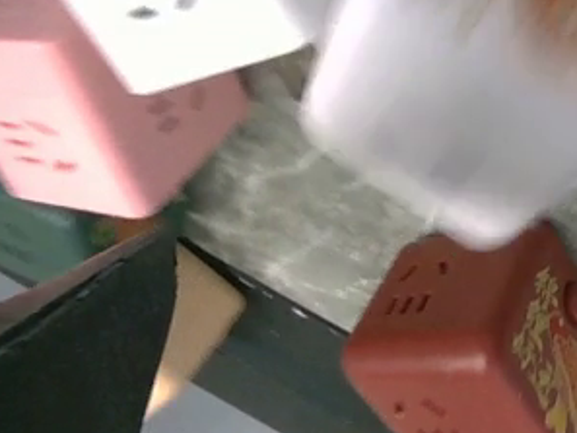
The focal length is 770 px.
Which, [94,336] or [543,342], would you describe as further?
[543,342]

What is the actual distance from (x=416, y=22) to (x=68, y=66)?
0.338 ft

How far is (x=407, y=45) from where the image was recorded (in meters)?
0.13

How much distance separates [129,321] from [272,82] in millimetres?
133

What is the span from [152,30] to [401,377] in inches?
4.60

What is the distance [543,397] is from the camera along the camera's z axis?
205mm

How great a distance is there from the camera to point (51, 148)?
224 millimetres

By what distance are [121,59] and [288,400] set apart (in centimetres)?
25.6

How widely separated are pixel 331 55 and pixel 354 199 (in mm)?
132

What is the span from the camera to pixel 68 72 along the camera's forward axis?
0.654 ft

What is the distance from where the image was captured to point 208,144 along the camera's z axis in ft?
0.80

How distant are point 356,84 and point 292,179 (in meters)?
0.14

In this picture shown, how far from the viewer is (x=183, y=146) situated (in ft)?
0.77

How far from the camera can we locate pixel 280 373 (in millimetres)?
383

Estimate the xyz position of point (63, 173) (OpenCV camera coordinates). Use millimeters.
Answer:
(-63, -13, 230)

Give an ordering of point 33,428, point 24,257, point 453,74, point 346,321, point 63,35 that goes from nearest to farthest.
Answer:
point 33,428 < point 453,74 < point 63,35 < point 24,257 < point 346,321

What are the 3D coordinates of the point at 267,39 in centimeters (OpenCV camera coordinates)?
(-0.4, -3.5, 15.3)

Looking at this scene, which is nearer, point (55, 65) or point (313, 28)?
point (313, 28)

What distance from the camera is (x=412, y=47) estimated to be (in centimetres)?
13.1

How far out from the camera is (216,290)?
33.8cm

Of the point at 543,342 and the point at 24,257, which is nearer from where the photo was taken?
the point at 543,342

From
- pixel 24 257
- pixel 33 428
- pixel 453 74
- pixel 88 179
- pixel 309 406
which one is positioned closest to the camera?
pixel 33 428

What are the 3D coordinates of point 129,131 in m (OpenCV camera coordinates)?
(-0.043, -0.024, 0.216)
